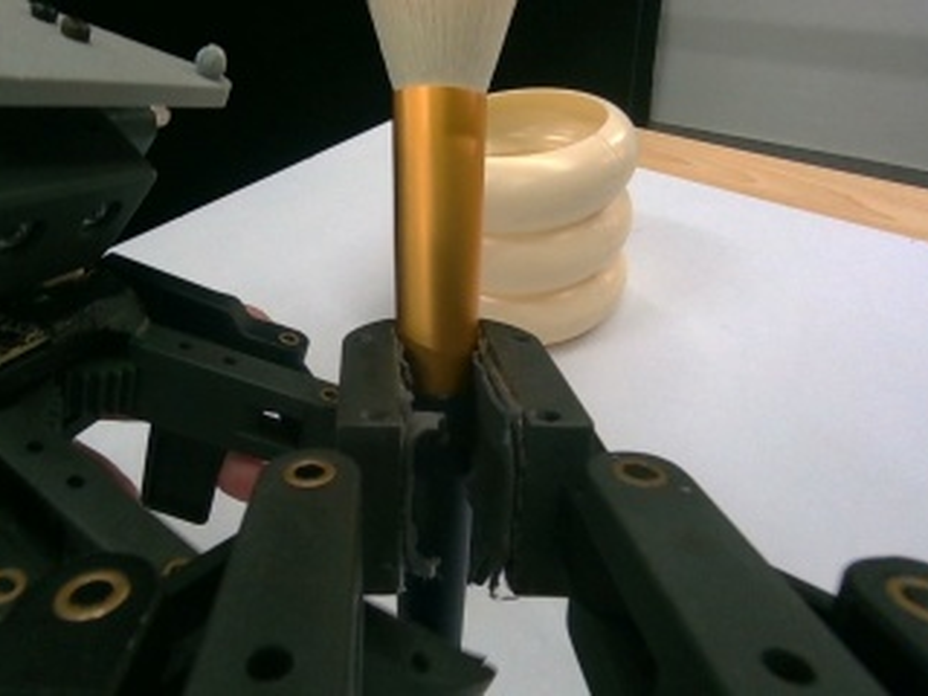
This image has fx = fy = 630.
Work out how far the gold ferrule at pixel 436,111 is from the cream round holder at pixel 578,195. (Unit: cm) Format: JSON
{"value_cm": 18.9}
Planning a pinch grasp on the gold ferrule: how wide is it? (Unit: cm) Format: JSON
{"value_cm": 1.2}
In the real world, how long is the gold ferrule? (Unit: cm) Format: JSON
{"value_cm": 4.3}
